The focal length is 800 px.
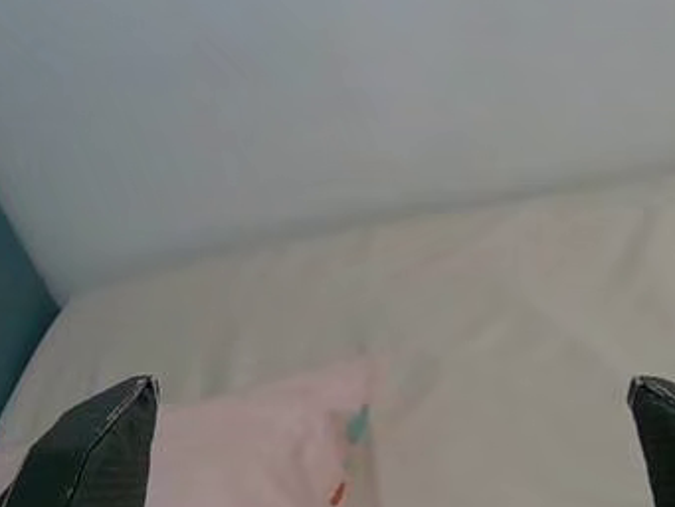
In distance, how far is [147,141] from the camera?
31.51 inches

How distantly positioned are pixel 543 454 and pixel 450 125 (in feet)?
1.177

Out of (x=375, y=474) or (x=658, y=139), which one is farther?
(x=658, y=139)

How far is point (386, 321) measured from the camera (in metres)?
0.699

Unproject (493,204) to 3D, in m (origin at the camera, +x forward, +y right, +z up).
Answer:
(0.807, 0.155, 0.048)

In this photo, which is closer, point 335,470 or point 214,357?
point 335,470

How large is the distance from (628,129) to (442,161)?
18.1cm

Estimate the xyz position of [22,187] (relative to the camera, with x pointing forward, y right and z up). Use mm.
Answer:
(831, -328, 69)

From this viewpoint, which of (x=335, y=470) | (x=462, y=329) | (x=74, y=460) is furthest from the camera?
(x=462, y=329)

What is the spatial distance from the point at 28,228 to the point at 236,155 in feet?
0.808

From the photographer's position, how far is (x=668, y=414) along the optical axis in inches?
4.01

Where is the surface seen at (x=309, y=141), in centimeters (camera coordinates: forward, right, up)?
(79.6, -2.9, 11.0)

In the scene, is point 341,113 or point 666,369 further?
point 341,113

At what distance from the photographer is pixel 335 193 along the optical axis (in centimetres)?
82.3

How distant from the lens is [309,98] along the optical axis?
30.46 inches

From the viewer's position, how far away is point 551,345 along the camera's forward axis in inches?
24.59

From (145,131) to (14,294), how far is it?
21.9cm

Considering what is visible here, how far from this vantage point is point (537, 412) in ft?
1.880

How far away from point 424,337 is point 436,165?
0.210m

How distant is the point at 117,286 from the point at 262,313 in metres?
0.189

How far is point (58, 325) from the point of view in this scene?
2.644ft

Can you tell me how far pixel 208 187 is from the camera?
0.823 metres

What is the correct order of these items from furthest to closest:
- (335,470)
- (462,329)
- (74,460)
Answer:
(462,329)
(335,470)
(74,460)
